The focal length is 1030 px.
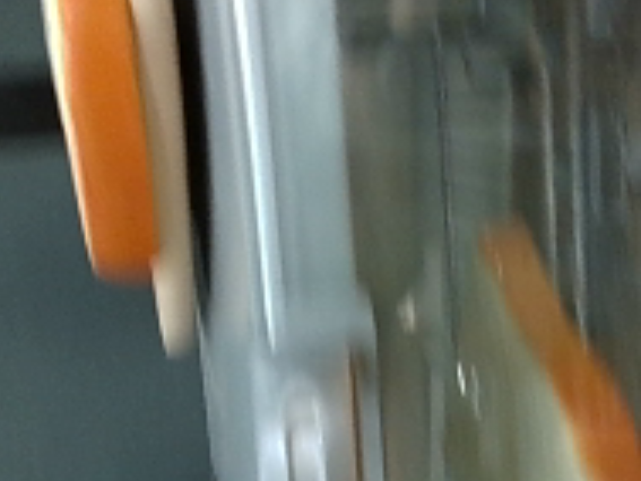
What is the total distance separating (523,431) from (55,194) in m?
0.319

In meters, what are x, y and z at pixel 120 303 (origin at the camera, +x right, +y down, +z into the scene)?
(-0.113, 0.036, 0.594)

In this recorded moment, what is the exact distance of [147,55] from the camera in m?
0.286

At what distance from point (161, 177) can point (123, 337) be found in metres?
0.316

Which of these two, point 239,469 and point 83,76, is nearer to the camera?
point 83,76

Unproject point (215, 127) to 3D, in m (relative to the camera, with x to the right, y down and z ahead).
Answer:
(-0.029, -0.031, 0.290)

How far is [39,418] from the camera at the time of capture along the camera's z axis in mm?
607

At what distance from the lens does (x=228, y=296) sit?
30.1cm

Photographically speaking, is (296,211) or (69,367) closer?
(296,211)

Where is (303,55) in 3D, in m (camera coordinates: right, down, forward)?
(-0.004, -0.042, 0.242)

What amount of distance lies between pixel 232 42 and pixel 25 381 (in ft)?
1.306

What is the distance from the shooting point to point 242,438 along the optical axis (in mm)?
304

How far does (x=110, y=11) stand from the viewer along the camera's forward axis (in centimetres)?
28.0

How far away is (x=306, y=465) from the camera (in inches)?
8.11

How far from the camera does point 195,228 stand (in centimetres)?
37.3

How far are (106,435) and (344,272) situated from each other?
41.3 centimetres

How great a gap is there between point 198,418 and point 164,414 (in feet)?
0.070

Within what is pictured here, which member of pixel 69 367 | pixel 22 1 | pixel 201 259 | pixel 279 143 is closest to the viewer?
pixel 279 143

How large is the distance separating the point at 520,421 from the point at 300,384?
15.0cm

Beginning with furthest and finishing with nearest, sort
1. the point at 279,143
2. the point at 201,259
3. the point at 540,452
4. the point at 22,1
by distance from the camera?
the point at 22,1 > the point at 201,259 > the point at 540,452 > the point at 279,143

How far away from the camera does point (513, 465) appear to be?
345 mm

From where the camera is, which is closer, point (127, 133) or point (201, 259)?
point (127, 133)

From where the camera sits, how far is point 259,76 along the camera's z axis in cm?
24.4
